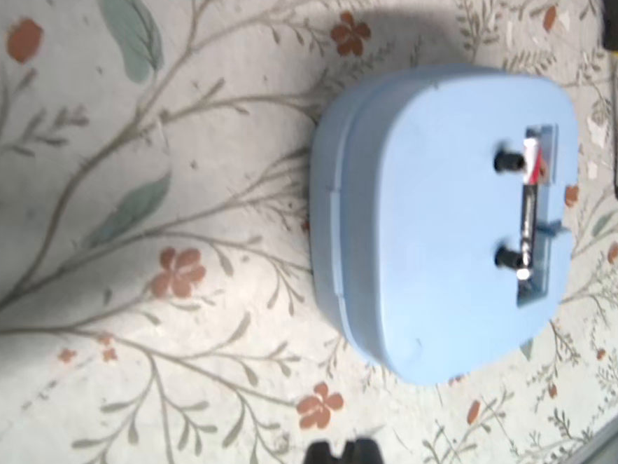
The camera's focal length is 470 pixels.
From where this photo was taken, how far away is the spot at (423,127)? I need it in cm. roughly 12.1 centimeters
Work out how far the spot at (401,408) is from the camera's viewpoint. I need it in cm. roughly 19.3 centimeters
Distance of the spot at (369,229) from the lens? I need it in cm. roughly 12.2 centimeters
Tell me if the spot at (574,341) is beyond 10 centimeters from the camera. yep
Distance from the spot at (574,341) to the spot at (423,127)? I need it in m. roughly 0.187 meters
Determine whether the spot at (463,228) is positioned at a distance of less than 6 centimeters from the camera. nope
